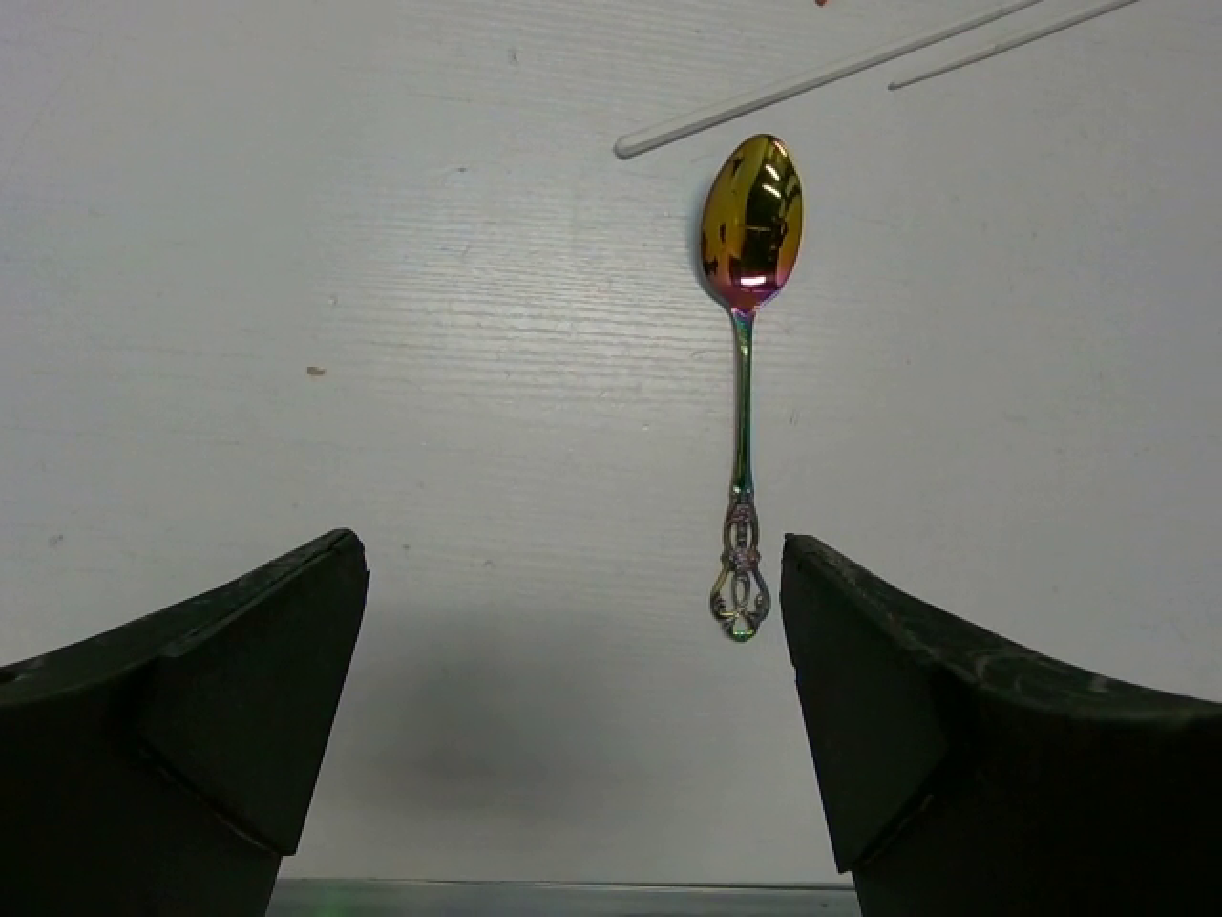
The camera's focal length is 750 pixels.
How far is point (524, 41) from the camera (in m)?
0.308
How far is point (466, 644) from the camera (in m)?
0.310
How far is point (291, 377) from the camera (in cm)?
30.2
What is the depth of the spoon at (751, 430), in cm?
30.5
